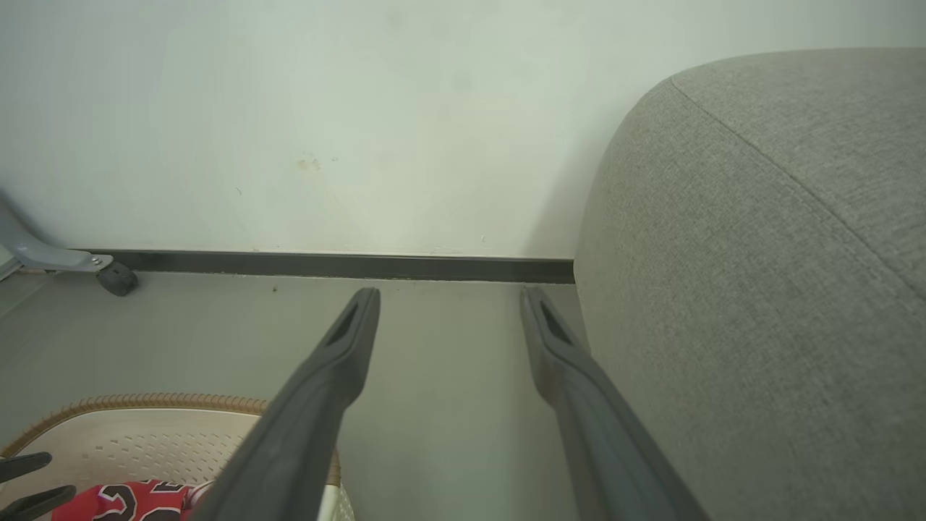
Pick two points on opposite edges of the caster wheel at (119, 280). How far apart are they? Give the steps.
True size ≈ 5.6 cm
Opposite edges: (106, 267), (131, 292)
Apparent size = √((131 − 106)² + (292 − 267)²) = 35 px
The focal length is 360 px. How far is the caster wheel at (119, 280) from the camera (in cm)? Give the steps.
Depth = focal length × true size / apparent size = 360 × 5.6 / 35 = 57.6 cm
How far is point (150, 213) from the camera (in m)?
0.564
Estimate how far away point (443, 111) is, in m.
0.405
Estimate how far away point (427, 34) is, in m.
0.355
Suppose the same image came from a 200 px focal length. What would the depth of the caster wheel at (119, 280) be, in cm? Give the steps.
Depth = focal length × true size / apparent size = 200 × 5.6 / 35 = 32.0 cm
